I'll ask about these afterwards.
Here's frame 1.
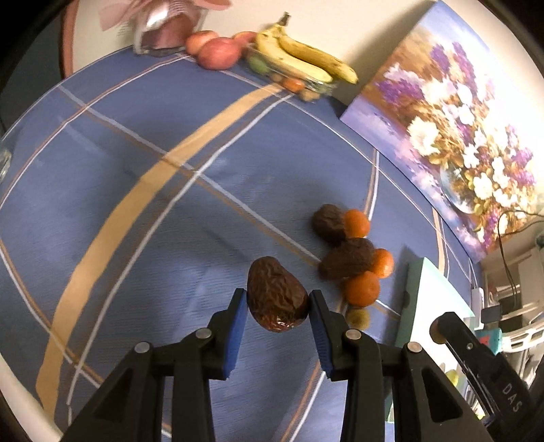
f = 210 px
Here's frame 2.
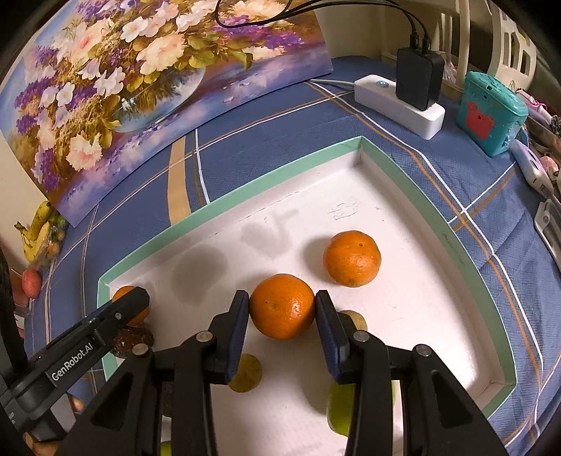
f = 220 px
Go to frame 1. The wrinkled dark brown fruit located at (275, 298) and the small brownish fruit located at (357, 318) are 13 cm apart.
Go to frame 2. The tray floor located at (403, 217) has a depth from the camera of 15 cm.
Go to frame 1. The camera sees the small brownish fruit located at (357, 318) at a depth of 19 cm.
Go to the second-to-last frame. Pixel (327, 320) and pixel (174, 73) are 40 cm apart.
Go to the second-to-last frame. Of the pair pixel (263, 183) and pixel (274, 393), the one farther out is pixel (263, 183).
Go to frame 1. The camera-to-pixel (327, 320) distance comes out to 9 cm.
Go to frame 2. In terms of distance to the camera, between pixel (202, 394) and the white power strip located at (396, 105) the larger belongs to the white power strip located at (396, 105).
